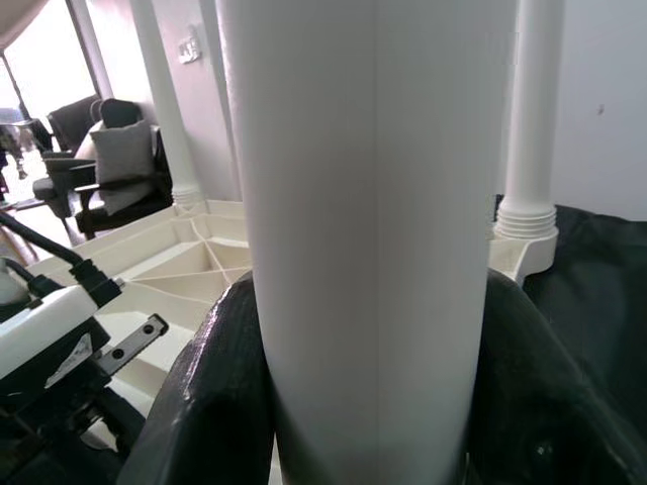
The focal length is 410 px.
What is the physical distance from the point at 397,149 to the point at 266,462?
0.049 m

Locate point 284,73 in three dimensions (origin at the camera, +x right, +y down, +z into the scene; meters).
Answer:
(-0.005, -0.022, 0.054)

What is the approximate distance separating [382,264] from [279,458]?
4.0cm

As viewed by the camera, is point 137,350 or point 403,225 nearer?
point 403,225

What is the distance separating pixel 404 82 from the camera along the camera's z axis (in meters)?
0.053

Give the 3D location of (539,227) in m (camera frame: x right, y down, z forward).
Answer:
(0.212, -0.010, 0.405)

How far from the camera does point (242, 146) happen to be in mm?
59

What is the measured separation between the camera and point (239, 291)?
71 mm

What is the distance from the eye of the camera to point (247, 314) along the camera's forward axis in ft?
0.218

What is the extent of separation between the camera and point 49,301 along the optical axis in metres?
0.167

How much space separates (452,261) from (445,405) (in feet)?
0.070

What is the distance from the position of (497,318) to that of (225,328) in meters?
0.042

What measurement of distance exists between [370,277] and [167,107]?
64.6cm

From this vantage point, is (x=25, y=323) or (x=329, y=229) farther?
(x=25, y=323)

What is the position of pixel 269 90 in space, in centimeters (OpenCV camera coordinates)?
(-0.8, -2.0, 5.5)

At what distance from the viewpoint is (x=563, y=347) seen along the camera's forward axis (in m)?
0.057

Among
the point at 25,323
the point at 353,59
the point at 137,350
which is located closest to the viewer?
the point at 353,59

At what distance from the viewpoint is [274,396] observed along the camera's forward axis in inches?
2.51

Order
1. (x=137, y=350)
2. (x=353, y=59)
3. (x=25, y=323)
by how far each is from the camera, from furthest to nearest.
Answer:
(x=137, y=350) > (x=25, y=323) > (x=353, y=59)

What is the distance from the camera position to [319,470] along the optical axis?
0.207 feet

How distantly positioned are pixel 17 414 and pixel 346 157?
189 mm

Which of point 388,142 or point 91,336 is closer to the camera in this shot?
point 388,142

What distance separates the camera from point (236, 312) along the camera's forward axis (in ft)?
0.218
